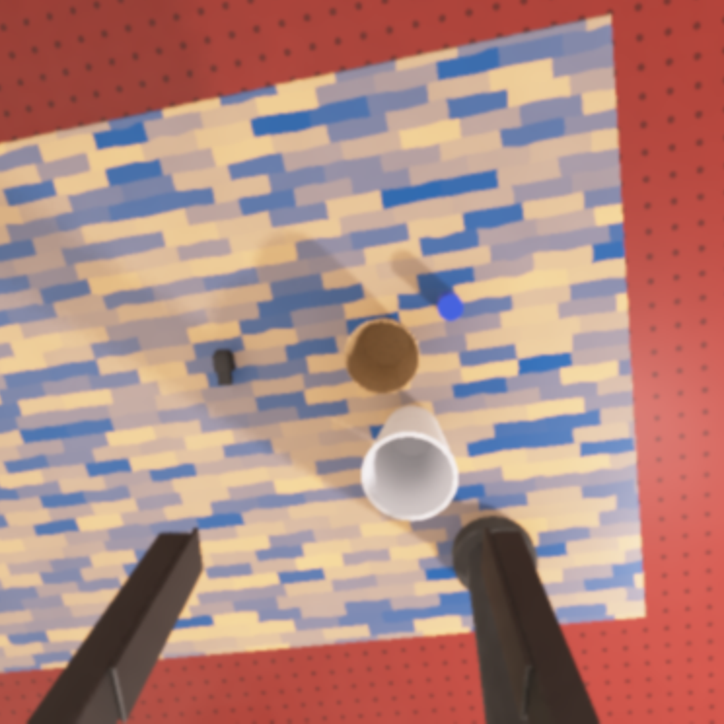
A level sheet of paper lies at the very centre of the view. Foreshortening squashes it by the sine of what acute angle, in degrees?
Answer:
74 deg.
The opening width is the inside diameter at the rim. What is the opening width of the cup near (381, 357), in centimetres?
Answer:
6.5 centimetres.
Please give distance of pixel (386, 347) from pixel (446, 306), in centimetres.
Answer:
7.9 centimetres.
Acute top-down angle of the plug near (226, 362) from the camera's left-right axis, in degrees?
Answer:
88 deg.
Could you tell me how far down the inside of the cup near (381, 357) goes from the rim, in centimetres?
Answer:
5.7 centimetres.
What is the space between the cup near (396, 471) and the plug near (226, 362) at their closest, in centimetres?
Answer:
16.0 centimetres.
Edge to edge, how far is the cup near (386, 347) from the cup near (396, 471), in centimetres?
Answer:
2.8 centimetres.
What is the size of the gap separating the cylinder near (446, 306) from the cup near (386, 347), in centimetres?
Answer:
3.0 centimetres.
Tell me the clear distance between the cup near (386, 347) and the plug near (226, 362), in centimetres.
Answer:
12.8 centimetres.
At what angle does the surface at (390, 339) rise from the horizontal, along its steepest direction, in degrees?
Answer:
0 deg.
